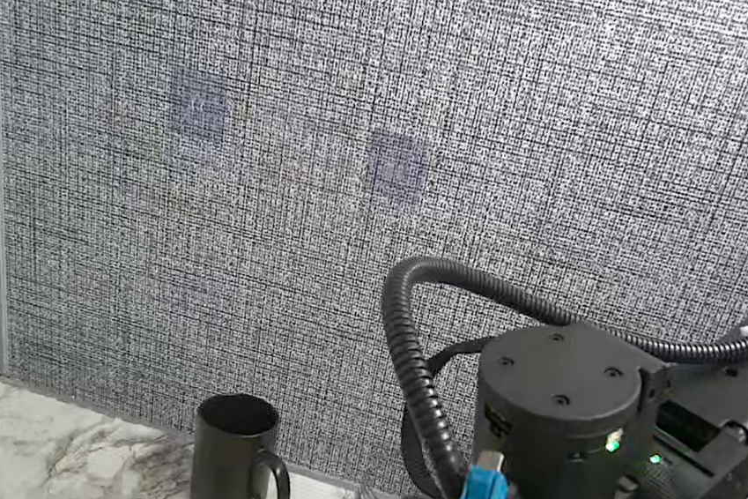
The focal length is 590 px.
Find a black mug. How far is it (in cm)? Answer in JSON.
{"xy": [237, 494], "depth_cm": 57.4}
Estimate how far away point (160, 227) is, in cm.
70.5
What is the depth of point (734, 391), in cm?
30.1
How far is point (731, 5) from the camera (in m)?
0.538
